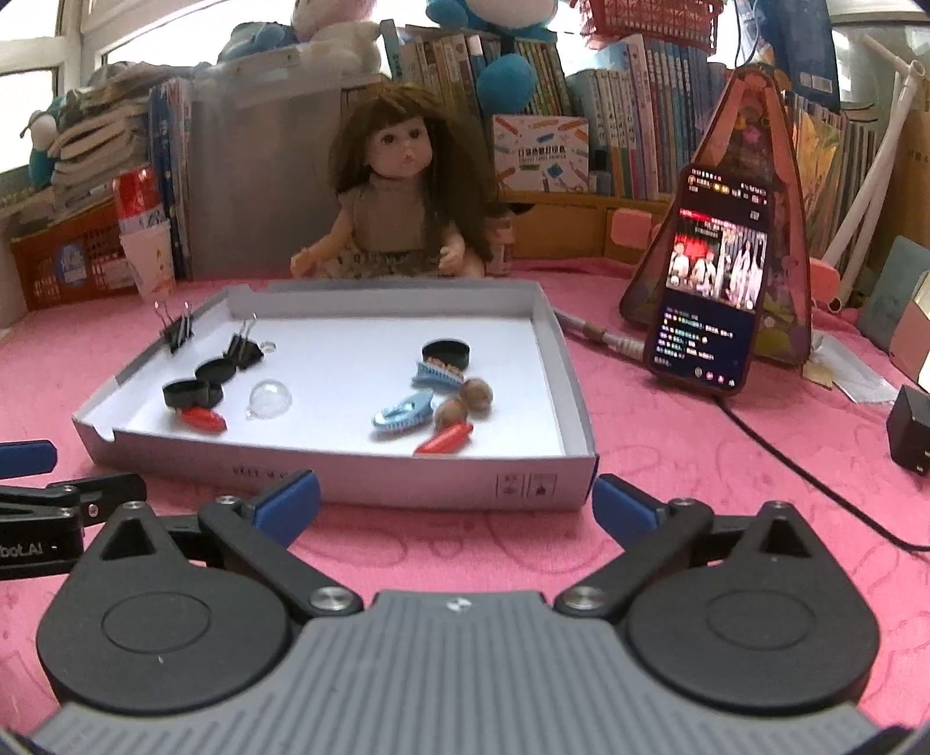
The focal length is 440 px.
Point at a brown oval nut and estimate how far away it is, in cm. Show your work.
Position in the image: (476, 391)
Opposite edges: (467, 380), (486, 410)
Span in the image = √((486 − 467)² + (410 − 380)²) = 36 px
Real span ≈ 2.1 cm
Distance from the camera = focal length × real span / span in the image = 440 × 2.1 / 36 = 25.7 cm
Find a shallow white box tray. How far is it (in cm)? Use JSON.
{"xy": [347, 342], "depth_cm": 33.7}
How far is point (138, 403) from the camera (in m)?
0.244
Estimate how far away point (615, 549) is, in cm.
17.2
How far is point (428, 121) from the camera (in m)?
0.385
